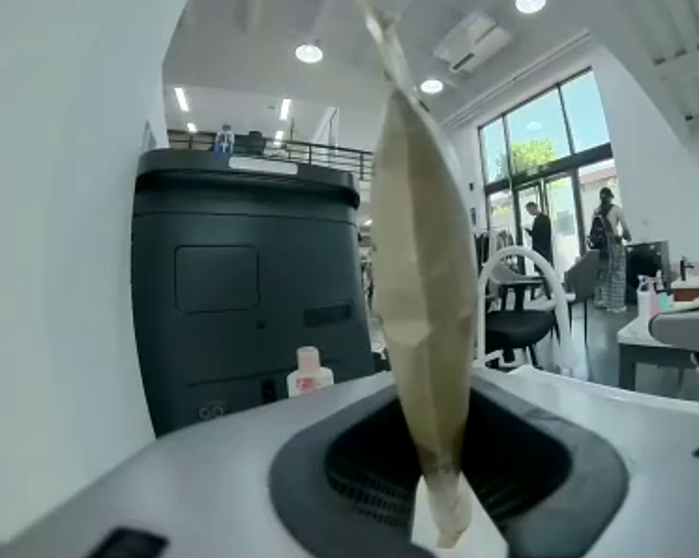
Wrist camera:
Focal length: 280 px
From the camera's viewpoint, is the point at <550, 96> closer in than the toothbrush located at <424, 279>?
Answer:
no
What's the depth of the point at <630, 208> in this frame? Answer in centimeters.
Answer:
284.7 centimeters
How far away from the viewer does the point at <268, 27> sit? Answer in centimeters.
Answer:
424.9 centimeters
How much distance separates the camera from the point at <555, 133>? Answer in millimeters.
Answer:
3909 millimeters
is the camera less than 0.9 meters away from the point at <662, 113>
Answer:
no
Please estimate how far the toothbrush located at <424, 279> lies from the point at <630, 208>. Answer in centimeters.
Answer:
516.6 centimeters
